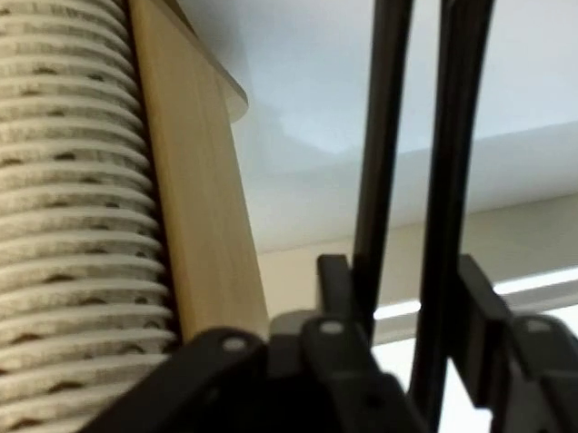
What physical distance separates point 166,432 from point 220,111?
0.274 metres

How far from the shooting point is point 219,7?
388 millimetres

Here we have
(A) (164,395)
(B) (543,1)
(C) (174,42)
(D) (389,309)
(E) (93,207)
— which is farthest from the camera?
(D) (389,309)

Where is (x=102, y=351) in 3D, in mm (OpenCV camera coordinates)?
(-59, 43, 209)

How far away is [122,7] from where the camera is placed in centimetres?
28.5

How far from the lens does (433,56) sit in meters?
0.502

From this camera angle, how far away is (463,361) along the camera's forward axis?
153mm

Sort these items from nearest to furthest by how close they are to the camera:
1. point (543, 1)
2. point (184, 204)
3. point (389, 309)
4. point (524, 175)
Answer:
point (184, 204) → point (543, 1) → point (524, 175) → point (389, 309)

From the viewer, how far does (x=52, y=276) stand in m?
0.213

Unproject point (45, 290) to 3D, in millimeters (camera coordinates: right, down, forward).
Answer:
(-77, 24, 208)

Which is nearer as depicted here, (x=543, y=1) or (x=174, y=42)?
(x=174, y=42)

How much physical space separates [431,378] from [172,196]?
128 millimetres

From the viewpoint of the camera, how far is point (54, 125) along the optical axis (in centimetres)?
23.1

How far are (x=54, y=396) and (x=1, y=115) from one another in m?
0.099

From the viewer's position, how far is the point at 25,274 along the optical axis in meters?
0.209

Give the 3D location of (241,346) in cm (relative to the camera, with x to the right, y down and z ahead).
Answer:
(-0.9, 2.3, 11.8)

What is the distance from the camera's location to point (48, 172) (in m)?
0.224

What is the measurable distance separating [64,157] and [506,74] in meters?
0.429

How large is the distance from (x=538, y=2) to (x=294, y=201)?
356 mm

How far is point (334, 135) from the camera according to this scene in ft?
1.974

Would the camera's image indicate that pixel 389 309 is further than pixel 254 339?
Yes

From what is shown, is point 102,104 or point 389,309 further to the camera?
point 389,309

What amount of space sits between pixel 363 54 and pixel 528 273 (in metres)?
0.614
